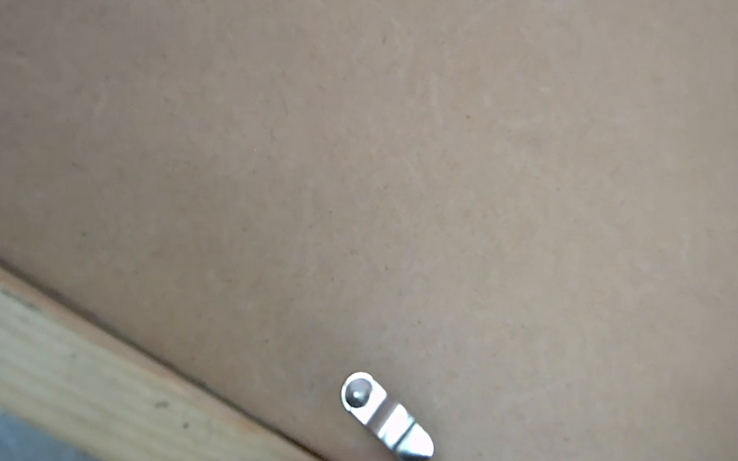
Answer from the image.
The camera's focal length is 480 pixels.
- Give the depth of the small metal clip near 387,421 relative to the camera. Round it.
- 10 cm
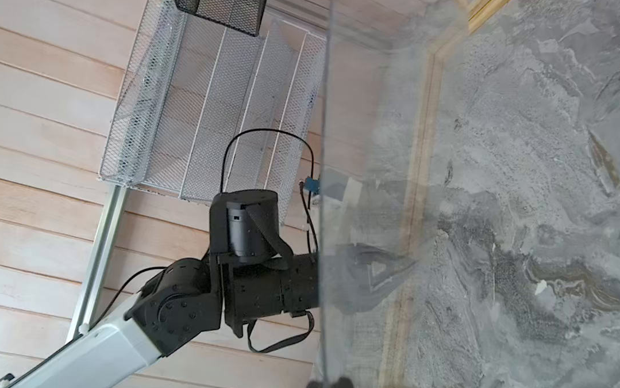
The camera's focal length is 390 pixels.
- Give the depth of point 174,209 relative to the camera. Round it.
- 77 cm
